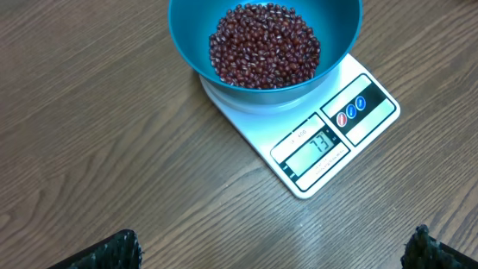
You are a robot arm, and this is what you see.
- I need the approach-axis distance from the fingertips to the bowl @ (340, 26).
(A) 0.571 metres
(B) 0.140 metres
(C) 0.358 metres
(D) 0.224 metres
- (D) 0.224 metres
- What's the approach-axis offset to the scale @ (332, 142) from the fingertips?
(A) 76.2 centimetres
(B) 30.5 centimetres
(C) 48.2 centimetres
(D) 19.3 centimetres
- (D) 19.3 centimetres
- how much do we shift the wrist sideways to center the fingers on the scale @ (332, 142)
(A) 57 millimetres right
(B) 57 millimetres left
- (A) 57 millimetres right
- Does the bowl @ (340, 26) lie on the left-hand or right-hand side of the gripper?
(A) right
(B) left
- (A) right
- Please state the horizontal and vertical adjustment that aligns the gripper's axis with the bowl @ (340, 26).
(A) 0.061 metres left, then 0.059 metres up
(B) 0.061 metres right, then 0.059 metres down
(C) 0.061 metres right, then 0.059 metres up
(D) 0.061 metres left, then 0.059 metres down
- (C) 0.061 metres right, then 0.059 metres up
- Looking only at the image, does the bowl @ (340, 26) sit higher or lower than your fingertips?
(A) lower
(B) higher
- (B) higher
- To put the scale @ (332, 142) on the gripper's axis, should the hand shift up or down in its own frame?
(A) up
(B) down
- (B) down
